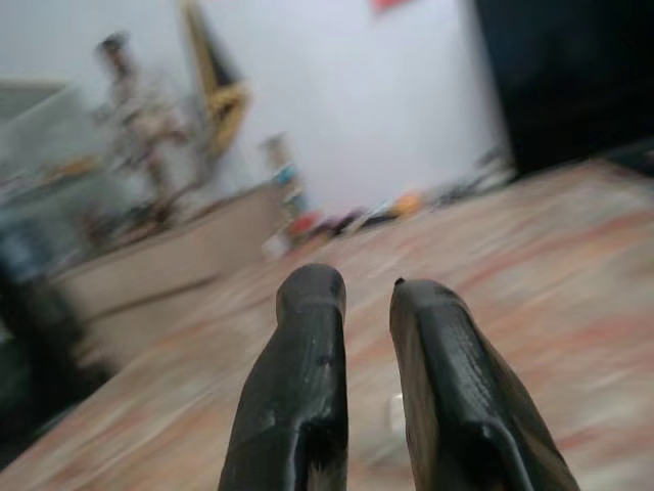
whats closer to the camera point (456, 282) or point (565, 177)
Reply in plain English. I'd say point (456, 282).
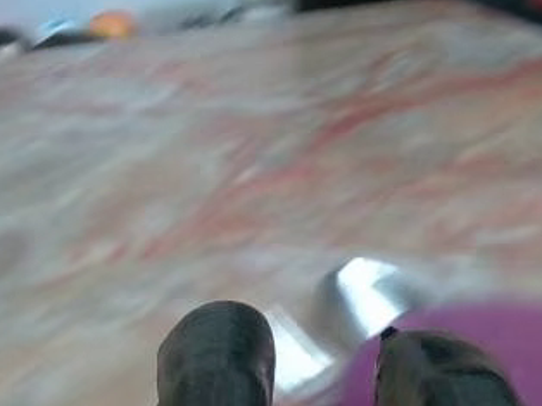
whats closer to the camera point (382, 196) or point (377, 254)
Reply in plain English. I'd say point (377, 254).
